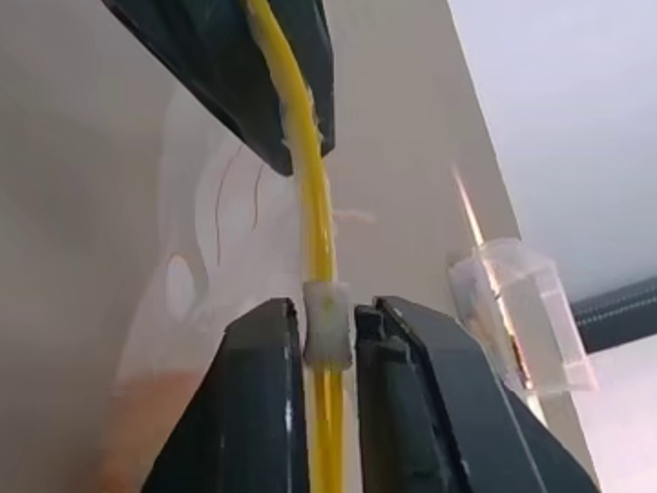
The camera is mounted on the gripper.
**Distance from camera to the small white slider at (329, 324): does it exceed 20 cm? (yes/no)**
no

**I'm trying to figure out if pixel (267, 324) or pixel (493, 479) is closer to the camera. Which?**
pixel (493, 479)

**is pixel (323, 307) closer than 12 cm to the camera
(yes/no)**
yes

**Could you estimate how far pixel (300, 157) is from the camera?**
about 10 cm

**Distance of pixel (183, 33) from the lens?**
about 11 cm

